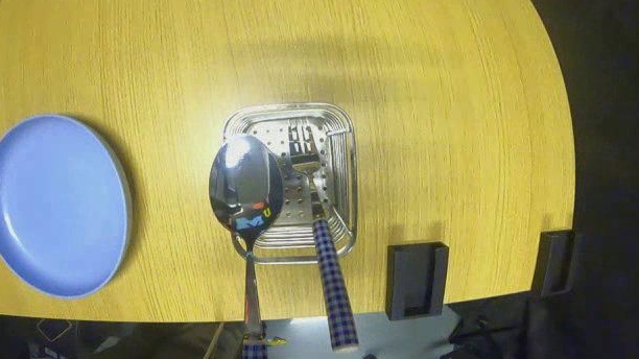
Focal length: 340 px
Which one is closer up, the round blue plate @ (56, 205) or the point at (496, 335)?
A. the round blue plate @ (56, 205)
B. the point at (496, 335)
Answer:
A. the round blue plate @ (56, 205)
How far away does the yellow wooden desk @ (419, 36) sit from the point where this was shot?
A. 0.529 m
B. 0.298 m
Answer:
B. 0.298 m
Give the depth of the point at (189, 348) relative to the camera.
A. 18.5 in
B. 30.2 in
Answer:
A. 18.5 in
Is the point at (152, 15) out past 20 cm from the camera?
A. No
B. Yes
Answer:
B. Yes
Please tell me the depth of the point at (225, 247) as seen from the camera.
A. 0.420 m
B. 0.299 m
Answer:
B. 0.299 m
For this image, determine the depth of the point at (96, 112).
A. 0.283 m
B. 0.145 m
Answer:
A. 0.283 m
